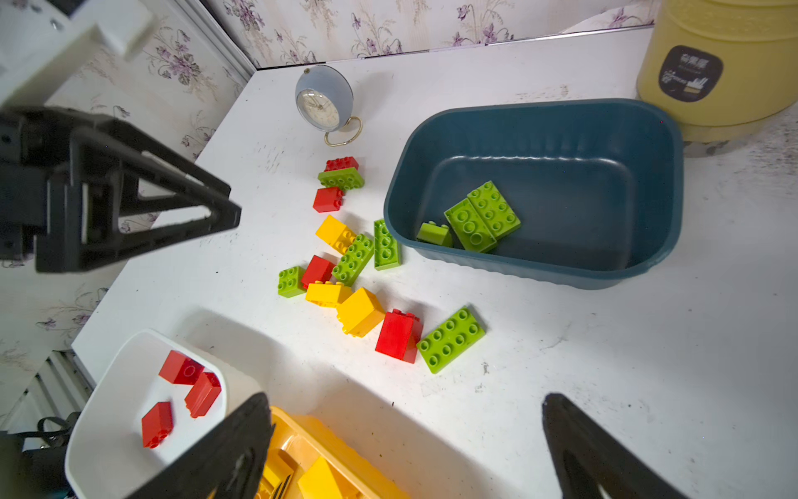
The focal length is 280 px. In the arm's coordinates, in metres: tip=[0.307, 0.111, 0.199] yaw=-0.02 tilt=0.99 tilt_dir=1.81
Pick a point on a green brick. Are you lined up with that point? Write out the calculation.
Green brick: pixel (455, 335)
Going straight down, the gripper lands at: (480, 403)
Offset right in the image ≈ -0.015 m
Offset up in the image ≈ 0.055 m
Image right, in the arm's axes = (cos(yaw), sin(yaw)) = (cos(-0.02), sin(-0.02)) = (1.000, -0.020)
Image up, in the arm's axes = (-sin(yaw), cos(yaw)) = (0.020, 1.000)
Move = offset right × image right + offset up × image up = -0.015 × (1.000, -0.020) + 0.055 × (0.020, 1.000) = (-0.014, 0.055) m
Target = tip + move = (0.307, 0.111) + (-0.014, 0.055) = (0.293, 0.166) m
Length of the move = √((-0.014)² + 0.055²) = 0.057 m
Lined up (within 0.02 m)? 0.057 ≥ 0.02, so no
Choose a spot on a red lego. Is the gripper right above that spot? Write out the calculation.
Red lego: pixel (400, 335)
Going straight down, the gripper lands at: (480, 403)
Offset right in the image ≈ -0.065 m
Offset up in the image ≈ 0.055 m
Image right, in the arm's axes = (cos(yaw), sin(yaw)) = (cos(-0.02), sin(-0.02)) = (1.000, -0.020)
Image up, in the arm's axes = (-sin(yaw), cos(yaw)) = (0.020, 1.000)
Move = offset right × image right + offset up × image up = -0.065 × (1.000, -0.020) + 0.055 × (0.020, 1.000) = (-0.064, 0.056) m
Target = tip + move = (0.307, 0.111) + (-0.064, 0.056) = (0.243, 0.167) m
Length of the move = √((-0.064)² + 0.056²) = 0.085 m
Lined up (within 0.02 m)? 0.085 ≥ 0.02, so no
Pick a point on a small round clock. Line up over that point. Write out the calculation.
Small round clock: pixel (325, 97)
Going straight down, the gripper lands at: (480, 403)
Offset right in the image ≈ -0.168 m
Offset up in the image ≈ 0.379 m
Image right, in the arm's axes = (cos(yaw), sin(yaw)) = (cos(-0.02), sin(-0.02)) = (1.000, -0.020)
Image up, in the arm's axes = (-sin(yaw), cos(yaw)) = (0.020, 1.000)
Move = offset right × image right + offset up × image up = -0.168 × (1.000, -0.020) + 0.379 × (0.020, 1.000) = (-0.160, 0.382) m
Target = tip + move = (0.307, 0.111) + (-0.160, 0.382) = (0.147, 0.493) m
Length of the move = √((-0.160)² + 0.382²) = 0.414 m
Lined up before moving (within 0.02 m)? 0.414 ≥ 0.02, so no
